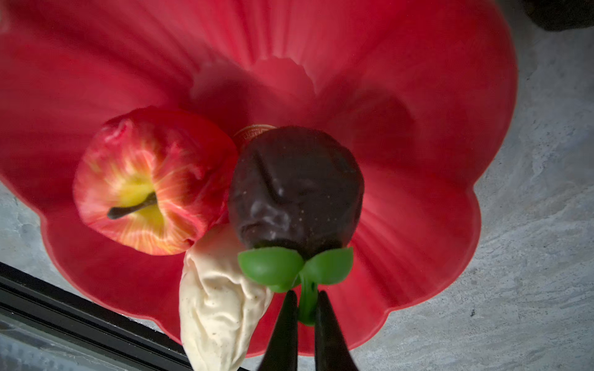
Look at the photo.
(1) At what distance from the camera does point (469, 80) appear (millimetres)? No need to be exact.
Solution: Roughly 90 mm from the viewpoint.
(2) At what distance from the camera does point (449, 311) appear (millimetres)? No need to be exact.
Solution: Roughly 205 mm from the viewpoint.
(3) At what distance from the camera does point (353, 63) appear (millimetres)? No need to be exact.
Solution: Roughly 114 mm from the viewpoint.
(4) At what distance from the camera does point (127, 181) appear (millimetres)? No need to be exact.
Solution: Roughly 87 mm from the viewpoint.
(5) At what distance from the camera does point (434, 99) appear (millimetres)? No need to be exact.
Solution: Roughly 102 mm from the viewpoint.
(6) At what distance from the camera does point (527, 110) appear (millimetres)? No need to be exact.
Solution: Roughly 136 mm from the viewpoint.
(7) Estimate how far point (127, 181) lies from point (434, 99) in the physical scene. Use millimetres. No need to be exact.
Solution: The distance is about 143 mm.
